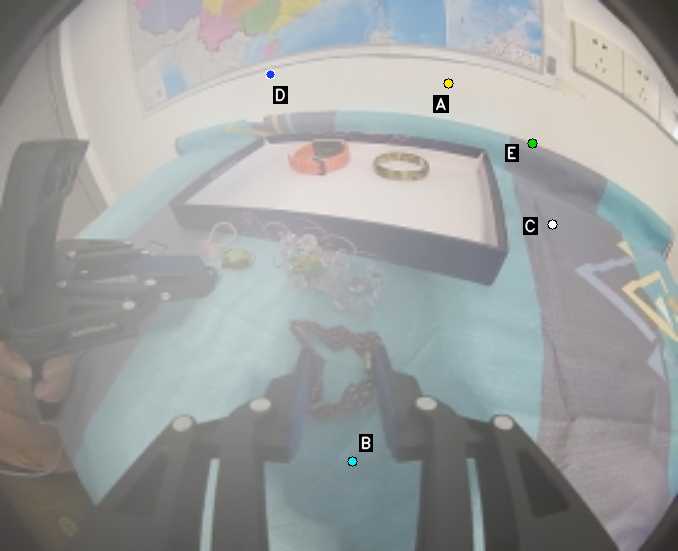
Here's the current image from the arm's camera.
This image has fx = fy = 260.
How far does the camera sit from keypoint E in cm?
Close to 23.8 centimetres.
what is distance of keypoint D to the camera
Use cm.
The camera is 31.4 centimetres from keypoint D.
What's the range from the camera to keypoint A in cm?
Keypoint A sits about 24.1 centimetres away.
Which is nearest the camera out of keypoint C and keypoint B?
It looks like keypoint B is nearer.
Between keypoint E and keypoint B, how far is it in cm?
I get 40.2 centimetres.
